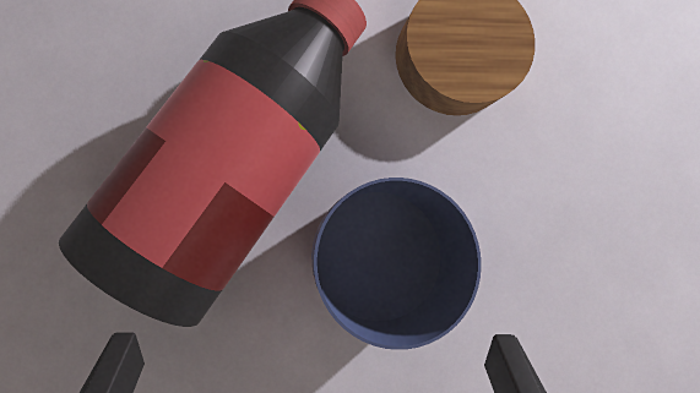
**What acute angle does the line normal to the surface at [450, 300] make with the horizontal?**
~1°

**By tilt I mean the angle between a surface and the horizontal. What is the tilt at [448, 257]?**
~87°

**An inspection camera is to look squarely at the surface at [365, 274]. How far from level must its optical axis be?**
~90°

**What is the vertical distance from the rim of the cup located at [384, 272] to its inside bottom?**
~3.6 centimetres

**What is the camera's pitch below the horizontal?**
~81°

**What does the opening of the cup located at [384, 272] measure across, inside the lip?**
~5.7 centimetres

